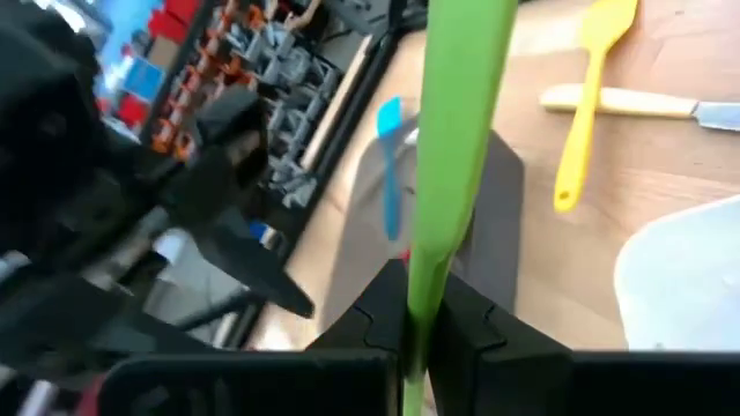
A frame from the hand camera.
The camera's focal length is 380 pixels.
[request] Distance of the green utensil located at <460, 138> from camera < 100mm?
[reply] yes
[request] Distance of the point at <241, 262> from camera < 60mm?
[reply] no
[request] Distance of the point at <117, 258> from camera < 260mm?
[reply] yes
